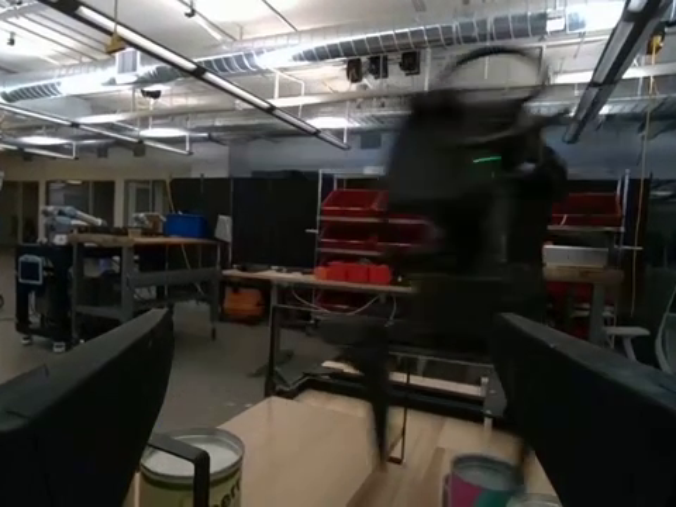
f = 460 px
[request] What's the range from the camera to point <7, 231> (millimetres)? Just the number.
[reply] 4854
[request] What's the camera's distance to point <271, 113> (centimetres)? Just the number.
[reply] 469.2
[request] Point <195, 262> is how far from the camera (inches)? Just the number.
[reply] 162.6
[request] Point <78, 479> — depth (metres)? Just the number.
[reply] 0.064
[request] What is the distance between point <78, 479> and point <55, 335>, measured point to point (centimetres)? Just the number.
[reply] 425.2
